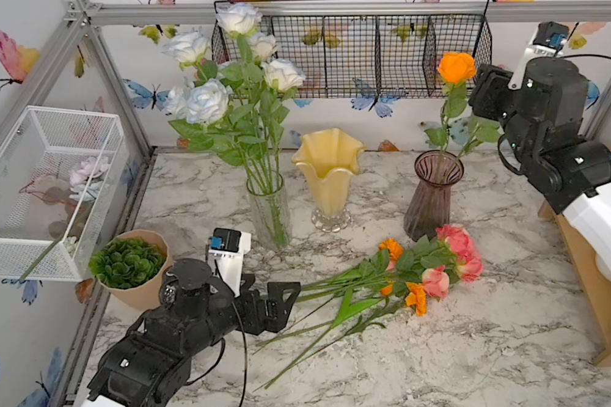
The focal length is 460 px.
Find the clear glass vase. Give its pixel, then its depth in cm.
(265, 188), 94.6 cm
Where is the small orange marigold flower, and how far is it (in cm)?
(394, 247), 99.9 cm
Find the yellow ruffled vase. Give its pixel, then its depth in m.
(329, 158), 0.989 m
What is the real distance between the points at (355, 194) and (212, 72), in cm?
46.3
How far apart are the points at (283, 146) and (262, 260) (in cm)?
29.2
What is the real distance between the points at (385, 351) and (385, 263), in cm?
17.8
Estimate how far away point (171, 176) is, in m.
1.18
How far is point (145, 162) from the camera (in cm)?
127.0
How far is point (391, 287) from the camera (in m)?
0.95
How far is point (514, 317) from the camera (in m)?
0.94
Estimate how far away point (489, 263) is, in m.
1.02
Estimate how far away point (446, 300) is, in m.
0.96
